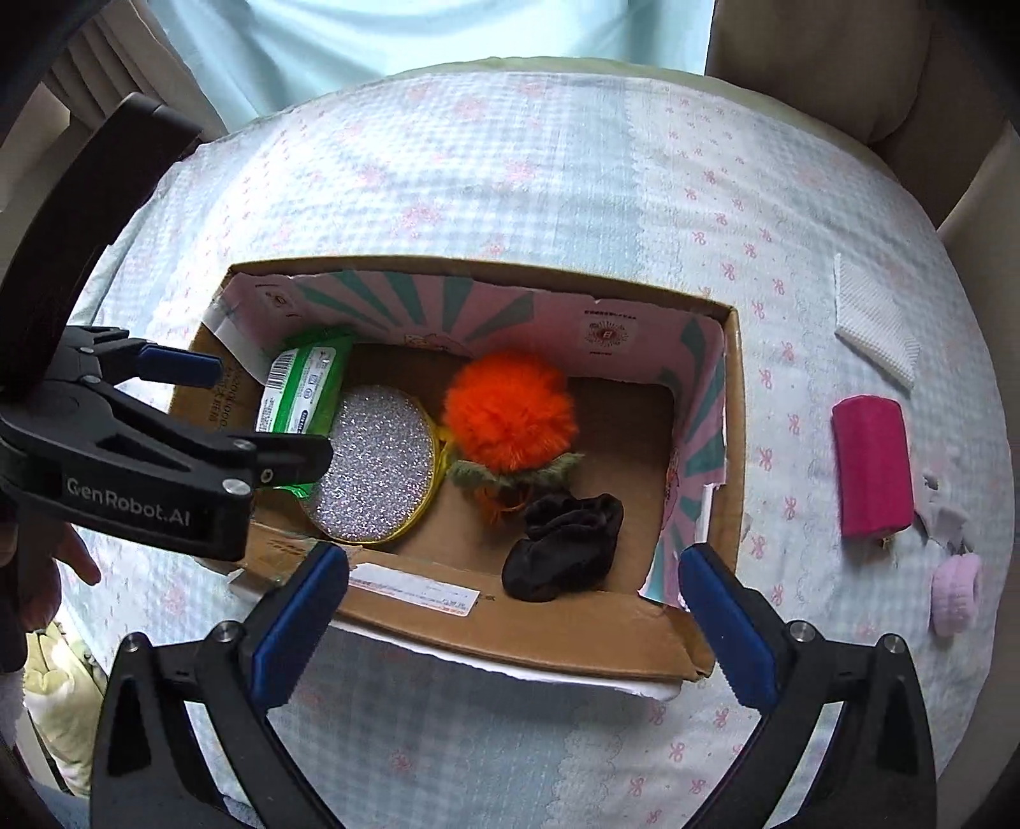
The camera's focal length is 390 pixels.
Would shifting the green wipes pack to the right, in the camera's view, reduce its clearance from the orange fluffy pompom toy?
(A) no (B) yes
(B) yes
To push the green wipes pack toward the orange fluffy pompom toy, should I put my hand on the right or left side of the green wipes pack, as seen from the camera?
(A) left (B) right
(A) left
